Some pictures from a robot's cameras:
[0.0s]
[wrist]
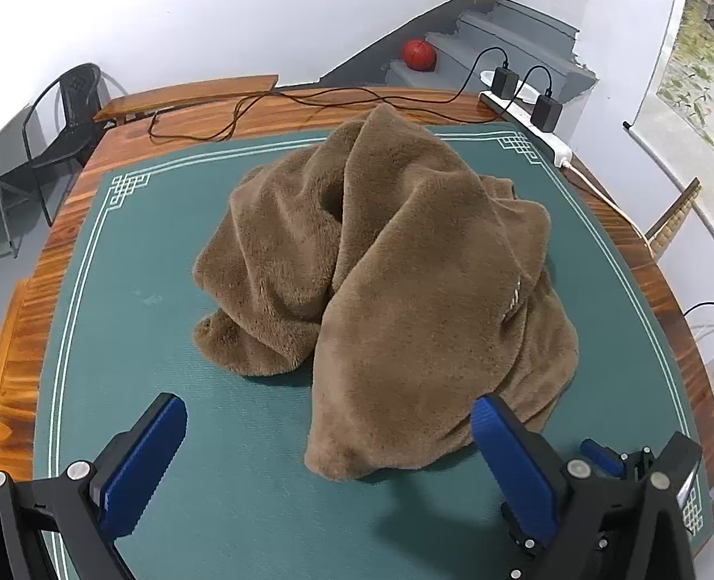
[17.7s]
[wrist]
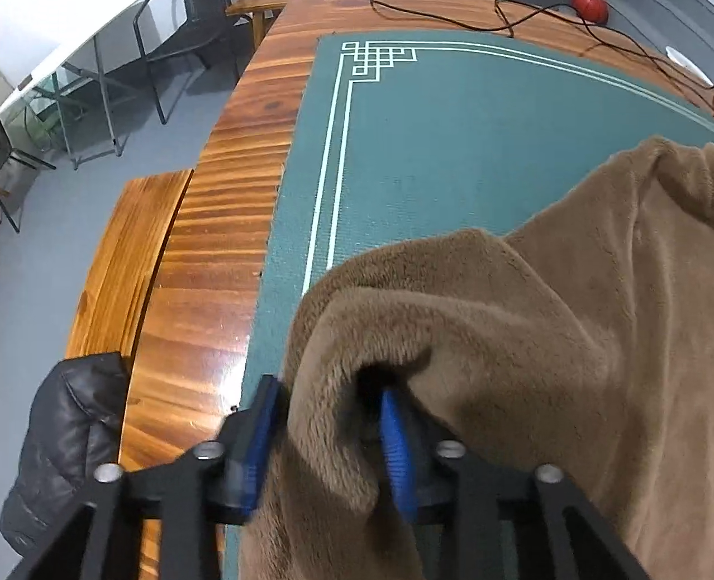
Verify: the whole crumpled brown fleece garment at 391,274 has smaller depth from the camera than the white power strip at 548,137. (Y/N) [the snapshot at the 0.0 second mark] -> Y
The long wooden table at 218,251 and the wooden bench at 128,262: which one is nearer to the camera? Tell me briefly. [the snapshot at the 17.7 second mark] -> The long wooden table, I think.
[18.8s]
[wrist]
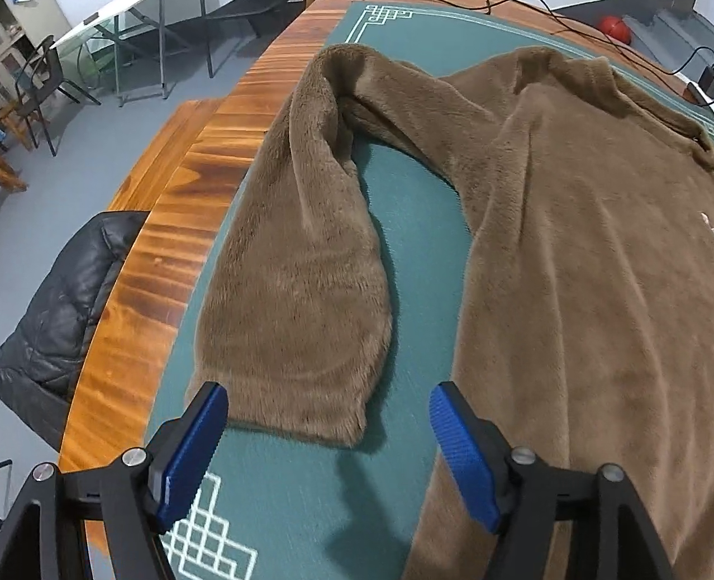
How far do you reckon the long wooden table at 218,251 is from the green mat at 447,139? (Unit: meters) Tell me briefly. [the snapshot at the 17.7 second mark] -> The distance is about 0.176 m.
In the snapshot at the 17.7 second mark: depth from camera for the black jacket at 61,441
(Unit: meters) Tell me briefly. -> The camera is 0.368 m from the black jacket at 61,441.
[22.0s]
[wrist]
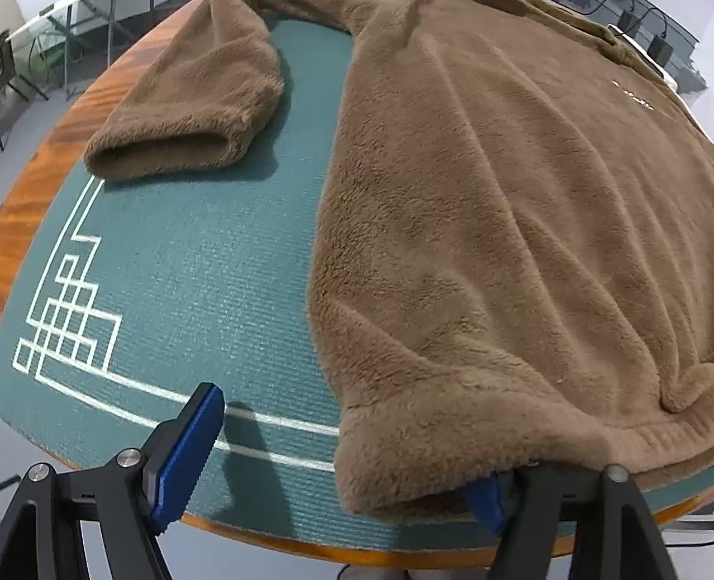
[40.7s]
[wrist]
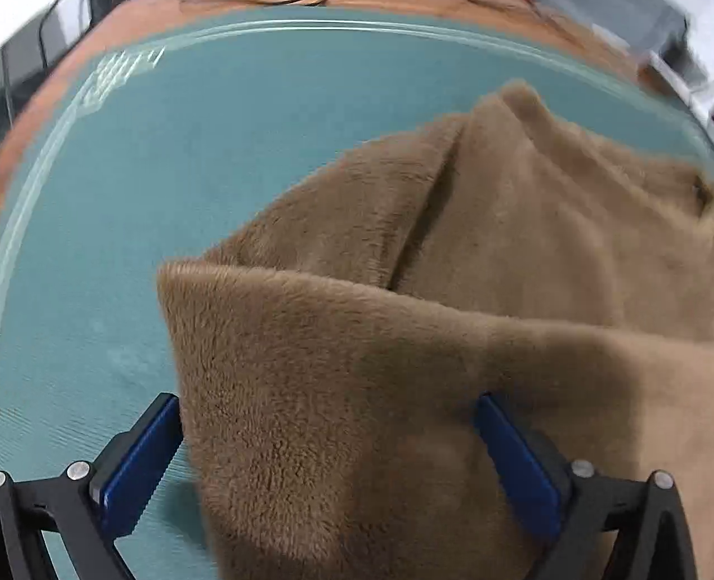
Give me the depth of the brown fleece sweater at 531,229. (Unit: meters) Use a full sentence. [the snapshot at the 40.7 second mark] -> The camera is 0.130 m from the brown fleece sweater at 531,229.
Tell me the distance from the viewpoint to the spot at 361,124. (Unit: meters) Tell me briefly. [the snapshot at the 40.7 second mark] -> Somewhere near 0.167 m.
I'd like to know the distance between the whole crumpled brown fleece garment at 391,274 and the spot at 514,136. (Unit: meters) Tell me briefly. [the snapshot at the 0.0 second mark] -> It comes to 0.526 m.
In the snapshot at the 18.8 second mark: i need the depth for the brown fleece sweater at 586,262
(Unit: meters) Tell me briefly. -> 0.207 m or so.
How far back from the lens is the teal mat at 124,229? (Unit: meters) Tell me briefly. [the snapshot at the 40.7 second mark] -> Somewhere near 0.136 m.
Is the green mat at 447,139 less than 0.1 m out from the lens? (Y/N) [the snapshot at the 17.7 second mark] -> N
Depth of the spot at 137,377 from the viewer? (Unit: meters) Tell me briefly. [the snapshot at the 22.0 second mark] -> 0.124 m from the camera.
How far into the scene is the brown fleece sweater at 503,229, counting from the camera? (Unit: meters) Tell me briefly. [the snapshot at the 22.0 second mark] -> The depth is 0.144 m.
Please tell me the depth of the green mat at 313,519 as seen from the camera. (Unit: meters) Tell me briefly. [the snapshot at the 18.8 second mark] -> I'd estimate 0.170 m.
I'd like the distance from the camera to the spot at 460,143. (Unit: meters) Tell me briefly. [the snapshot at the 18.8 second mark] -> 0.230 m, roughly.
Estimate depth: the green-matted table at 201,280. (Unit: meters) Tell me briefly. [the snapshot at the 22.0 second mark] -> Approximately 0.144 m.
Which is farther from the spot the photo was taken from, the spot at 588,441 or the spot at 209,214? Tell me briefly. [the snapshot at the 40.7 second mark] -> It's the spot at 209,214.
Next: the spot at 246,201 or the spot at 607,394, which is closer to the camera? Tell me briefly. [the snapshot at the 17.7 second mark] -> The spot at 607,394, by the look of it.
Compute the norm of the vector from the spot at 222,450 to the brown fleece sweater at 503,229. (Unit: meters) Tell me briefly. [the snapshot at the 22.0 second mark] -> I'd say 0.151 m.
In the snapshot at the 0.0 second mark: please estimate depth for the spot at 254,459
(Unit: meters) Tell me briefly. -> Looks like 0.230 m.
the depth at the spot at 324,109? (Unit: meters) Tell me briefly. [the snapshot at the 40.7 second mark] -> It's roughly 0.170 m from the lens.
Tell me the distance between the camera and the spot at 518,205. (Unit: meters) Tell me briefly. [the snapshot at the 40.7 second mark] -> Close to 0.133 m.
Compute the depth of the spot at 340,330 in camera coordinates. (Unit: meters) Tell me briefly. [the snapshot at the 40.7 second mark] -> Close to 0.092 m.
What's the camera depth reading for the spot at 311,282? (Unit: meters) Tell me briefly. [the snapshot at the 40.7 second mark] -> Close to 0.094 m.
